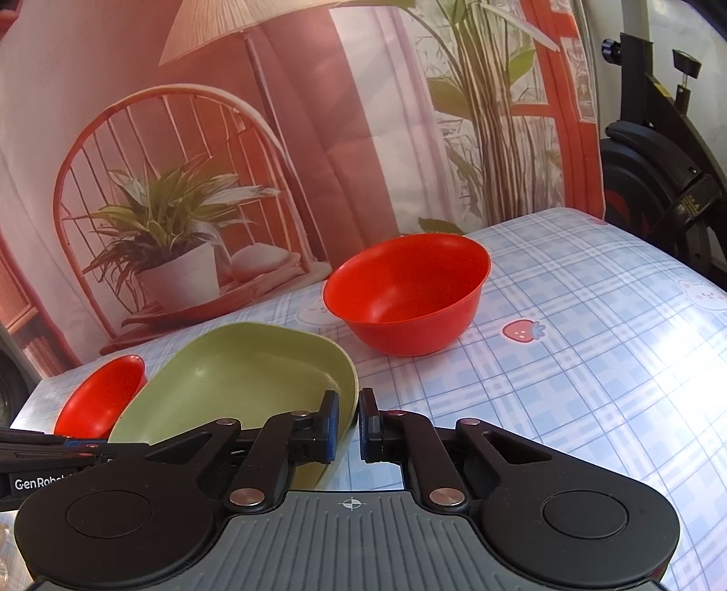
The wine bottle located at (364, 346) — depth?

not in frame

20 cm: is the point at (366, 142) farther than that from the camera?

yes

